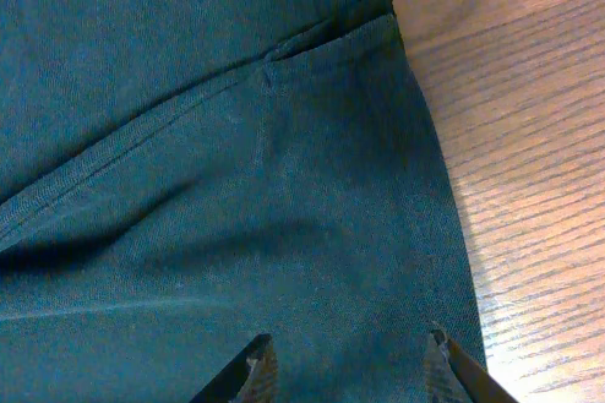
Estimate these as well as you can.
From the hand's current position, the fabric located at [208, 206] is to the left.
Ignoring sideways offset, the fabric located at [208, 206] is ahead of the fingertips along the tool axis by 3 in.
